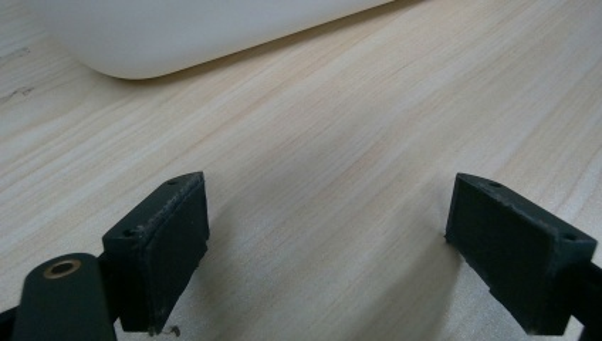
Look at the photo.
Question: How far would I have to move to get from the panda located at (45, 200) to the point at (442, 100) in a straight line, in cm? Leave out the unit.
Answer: Not visible.

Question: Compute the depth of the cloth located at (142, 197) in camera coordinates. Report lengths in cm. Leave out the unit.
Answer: Not in view.

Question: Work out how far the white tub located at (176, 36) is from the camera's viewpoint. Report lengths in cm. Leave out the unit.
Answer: 12.8

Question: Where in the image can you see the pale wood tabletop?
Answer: (341, 142)

